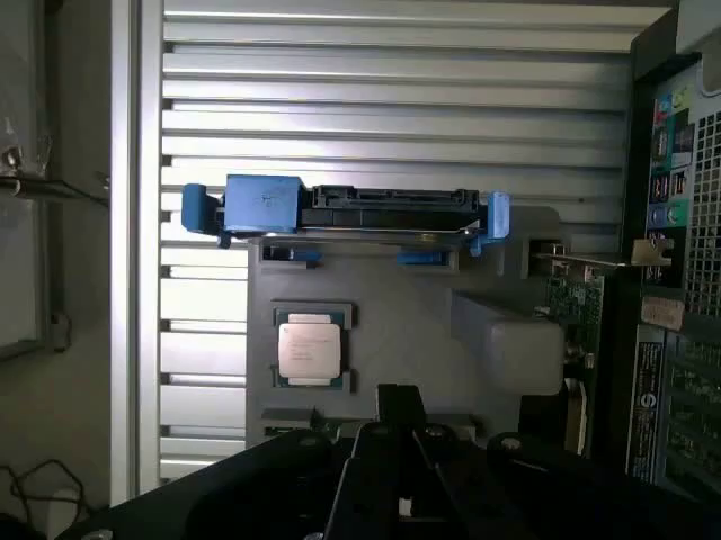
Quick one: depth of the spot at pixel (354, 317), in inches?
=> 12.2
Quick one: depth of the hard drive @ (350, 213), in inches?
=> 6.3
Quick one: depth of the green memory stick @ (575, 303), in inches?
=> 9.9
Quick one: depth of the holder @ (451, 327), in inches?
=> 12.0
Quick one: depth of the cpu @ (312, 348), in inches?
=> 11.7
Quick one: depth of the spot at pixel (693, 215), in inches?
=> 9.9
